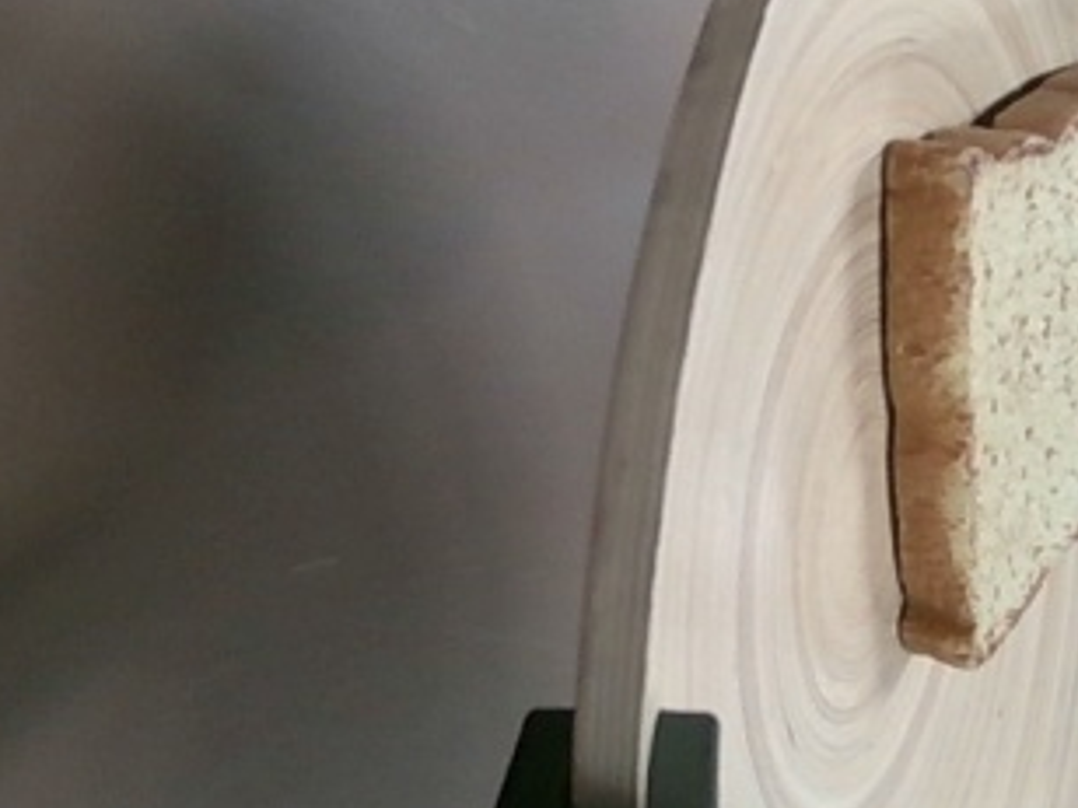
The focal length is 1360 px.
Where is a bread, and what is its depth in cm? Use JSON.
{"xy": [1051, 236], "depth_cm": 28.9}
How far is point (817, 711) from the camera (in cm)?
25.2
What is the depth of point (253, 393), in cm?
27.6
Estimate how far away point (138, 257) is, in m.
0.245
